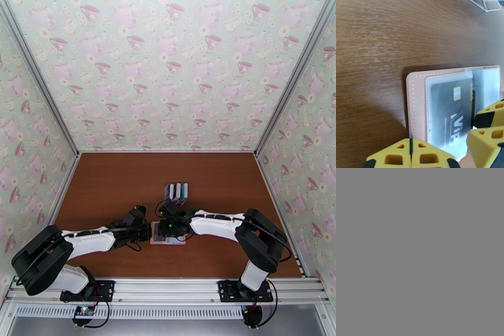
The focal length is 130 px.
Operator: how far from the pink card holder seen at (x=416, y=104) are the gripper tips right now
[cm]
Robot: 3.1 centimetres.
